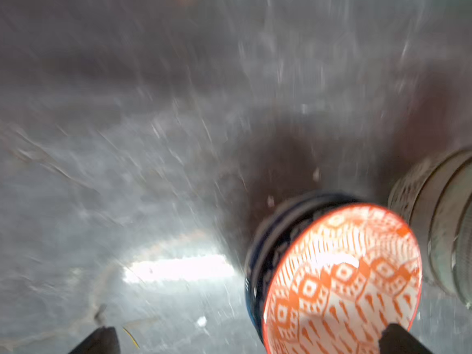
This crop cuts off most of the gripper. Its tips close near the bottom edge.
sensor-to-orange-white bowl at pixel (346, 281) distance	18.4 cm
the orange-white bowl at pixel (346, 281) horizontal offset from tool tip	6.6 cm to the right
